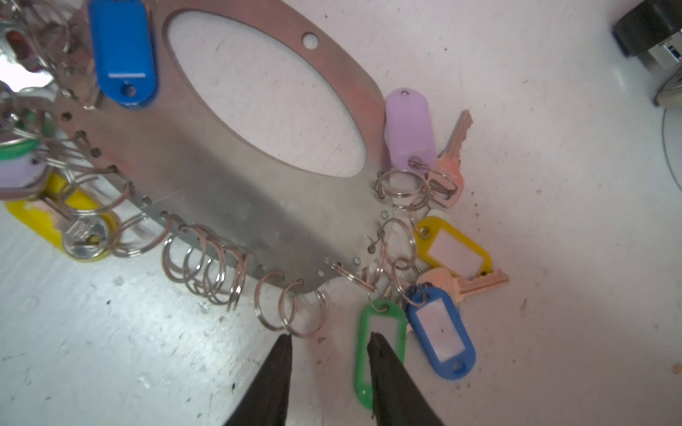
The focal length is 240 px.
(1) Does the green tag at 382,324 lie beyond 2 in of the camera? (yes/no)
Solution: Yes
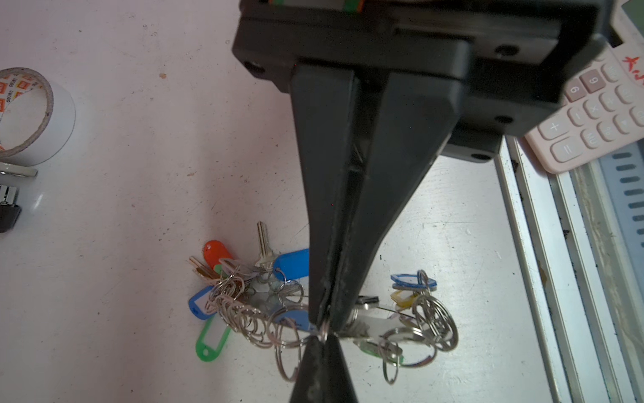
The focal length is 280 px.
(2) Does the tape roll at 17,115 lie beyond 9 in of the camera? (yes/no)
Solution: Yes
